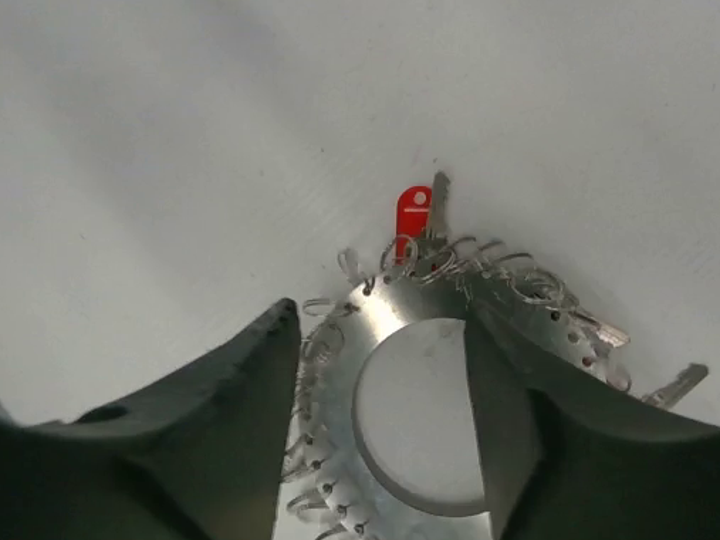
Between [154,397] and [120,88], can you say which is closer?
[154,397]

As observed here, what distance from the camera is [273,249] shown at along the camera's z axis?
10.93 inches

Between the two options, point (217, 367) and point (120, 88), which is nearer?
point (217, 367)

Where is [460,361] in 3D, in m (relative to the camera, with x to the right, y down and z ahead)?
(0.047, 0.042, 0.255)

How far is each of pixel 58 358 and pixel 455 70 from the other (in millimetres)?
251

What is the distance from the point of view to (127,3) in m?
0.307

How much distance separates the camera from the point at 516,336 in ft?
0.378

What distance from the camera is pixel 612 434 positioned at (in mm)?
62

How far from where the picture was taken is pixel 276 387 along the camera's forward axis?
11.4cm

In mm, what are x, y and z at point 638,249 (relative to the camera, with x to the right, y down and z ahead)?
(127, -9, 244)

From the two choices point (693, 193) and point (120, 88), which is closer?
point (693, 193)

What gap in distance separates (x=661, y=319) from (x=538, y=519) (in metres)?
0.197

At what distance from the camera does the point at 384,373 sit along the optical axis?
0.858ft

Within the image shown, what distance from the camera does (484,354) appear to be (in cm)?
11.8

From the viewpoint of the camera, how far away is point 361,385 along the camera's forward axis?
10.35 inches

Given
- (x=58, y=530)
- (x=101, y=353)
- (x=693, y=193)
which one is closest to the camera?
(x=58, y=530)

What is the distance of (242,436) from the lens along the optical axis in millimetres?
89

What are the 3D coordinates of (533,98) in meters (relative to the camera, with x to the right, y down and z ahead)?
(0.084, -0.082, 0.259)

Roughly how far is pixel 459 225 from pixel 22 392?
0.243m

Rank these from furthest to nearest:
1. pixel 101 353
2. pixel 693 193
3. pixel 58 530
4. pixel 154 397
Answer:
pixel 101 353 → pixel 693 193 → pixel 154 397 → pixel 58 530

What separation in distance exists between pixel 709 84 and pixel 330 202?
0.613 feet

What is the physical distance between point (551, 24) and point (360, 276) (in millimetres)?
154

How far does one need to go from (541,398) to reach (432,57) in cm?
22.6
